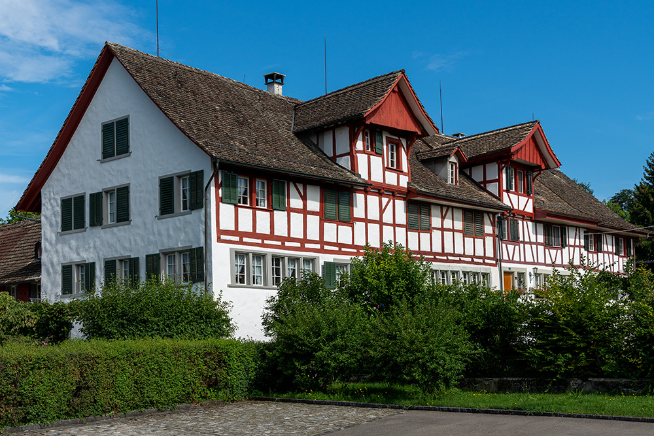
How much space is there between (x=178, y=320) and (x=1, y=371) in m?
7.24

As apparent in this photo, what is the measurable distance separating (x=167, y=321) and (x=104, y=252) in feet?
24.2

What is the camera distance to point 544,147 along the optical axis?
3719cm

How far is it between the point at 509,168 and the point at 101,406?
83.2 ft

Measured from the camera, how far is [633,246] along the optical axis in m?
47.1

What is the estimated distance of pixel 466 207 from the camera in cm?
3275

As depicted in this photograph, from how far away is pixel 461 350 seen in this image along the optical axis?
16.7 metres

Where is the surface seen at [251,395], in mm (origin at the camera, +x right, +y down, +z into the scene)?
(-1863, 4388, 18750)

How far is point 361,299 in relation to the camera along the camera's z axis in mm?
21312

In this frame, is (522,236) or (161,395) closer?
(161,395)

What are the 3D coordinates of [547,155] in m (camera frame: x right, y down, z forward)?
(10.92, -3.10, 37.59)

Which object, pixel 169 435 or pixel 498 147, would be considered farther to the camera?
pixel 498 147

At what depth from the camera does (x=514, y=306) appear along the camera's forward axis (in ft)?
61.4

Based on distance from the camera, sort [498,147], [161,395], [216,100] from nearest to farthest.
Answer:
[161,395] → [216,100] → [498,147]

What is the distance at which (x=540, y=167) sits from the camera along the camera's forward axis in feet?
123

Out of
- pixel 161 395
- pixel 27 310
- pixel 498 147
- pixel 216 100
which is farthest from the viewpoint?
pixel 498 147

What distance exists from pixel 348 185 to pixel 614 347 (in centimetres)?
1299

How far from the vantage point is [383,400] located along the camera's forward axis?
16.8 meters

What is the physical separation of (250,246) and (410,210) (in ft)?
27.7

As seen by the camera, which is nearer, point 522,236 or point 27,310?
point 27,310

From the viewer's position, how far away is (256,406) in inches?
675

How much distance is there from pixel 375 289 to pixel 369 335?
3505 mm

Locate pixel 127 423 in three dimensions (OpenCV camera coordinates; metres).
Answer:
(-3.84, 3.96, 14.61)
